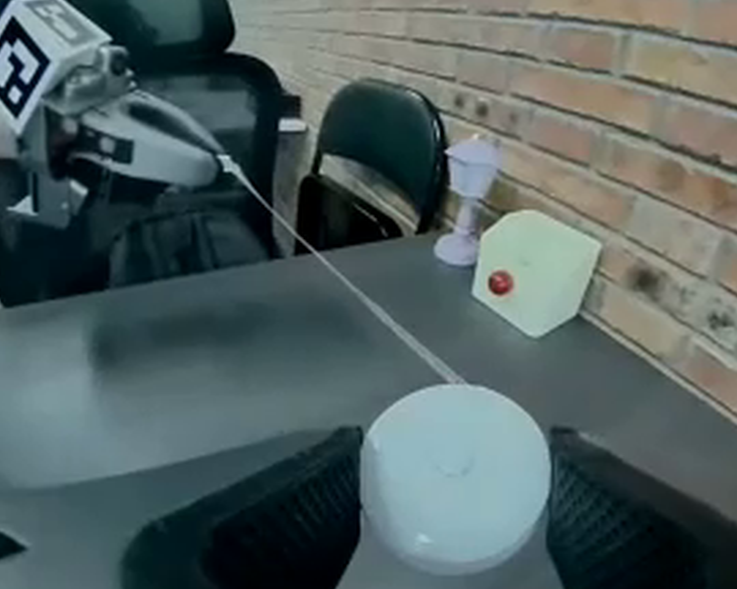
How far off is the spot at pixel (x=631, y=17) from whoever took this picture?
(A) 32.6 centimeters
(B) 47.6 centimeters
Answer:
A
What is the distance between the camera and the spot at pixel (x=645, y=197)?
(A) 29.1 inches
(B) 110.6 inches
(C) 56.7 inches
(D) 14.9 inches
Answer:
D
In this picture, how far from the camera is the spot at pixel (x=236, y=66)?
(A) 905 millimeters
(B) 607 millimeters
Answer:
B
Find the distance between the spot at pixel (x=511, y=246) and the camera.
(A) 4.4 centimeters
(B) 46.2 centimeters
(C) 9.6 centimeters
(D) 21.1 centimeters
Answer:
B
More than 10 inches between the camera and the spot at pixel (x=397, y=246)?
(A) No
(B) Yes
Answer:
B
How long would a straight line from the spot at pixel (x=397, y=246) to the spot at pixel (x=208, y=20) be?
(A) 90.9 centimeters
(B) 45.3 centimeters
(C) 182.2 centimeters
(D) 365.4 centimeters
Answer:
B
